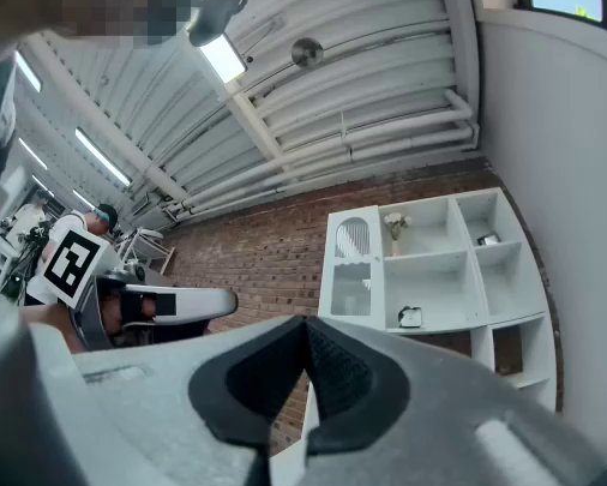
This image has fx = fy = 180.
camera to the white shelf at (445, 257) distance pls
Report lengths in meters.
About 0.73 metres
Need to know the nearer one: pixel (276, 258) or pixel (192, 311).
Pixel (192, 311)
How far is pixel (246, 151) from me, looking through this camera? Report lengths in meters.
About 1.98 metres
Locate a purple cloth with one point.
I can't see the purple cloth here.
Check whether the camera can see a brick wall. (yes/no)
Yes
